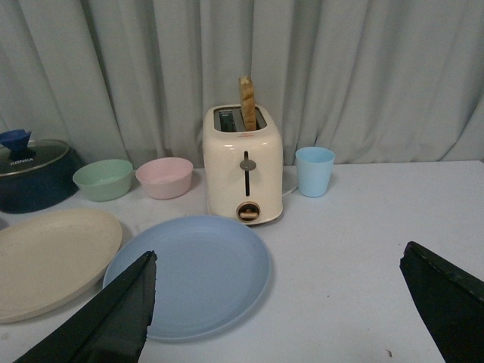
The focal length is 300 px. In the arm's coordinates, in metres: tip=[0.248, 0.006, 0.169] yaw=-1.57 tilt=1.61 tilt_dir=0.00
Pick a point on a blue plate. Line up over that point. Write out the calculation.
Blue plate: pixel (193, 275)
Spot straight below the gripper: below the image
Error right in the image ≈ -0.088 m
Error up in the image ≈ 0.242 m
Image right, in the arm's axes = (cos(yaw), sin(yaw)) = (cos(-1.57), sin(-1.57)) = (0.001, -1.000)
Image up, in the arm's axes = (-sin(yaw), cos(yaw)) = (1.000, 0.001)
Move = error right × image right + error up × image up = -0.088 × (0.001, -1.000) + 0.242 × (1.000, 0.001) = (0.242, 0.088) m
Goal = tip + move = (0.248, 0.006) + (0.242, 0.088) = (0.490, 0.094) m
Distance to move = √(0.242² + 0.088²) = 0.258 m
Lined up before the move (within 0.02 m)? 0.258 ≥ 0.02, so no
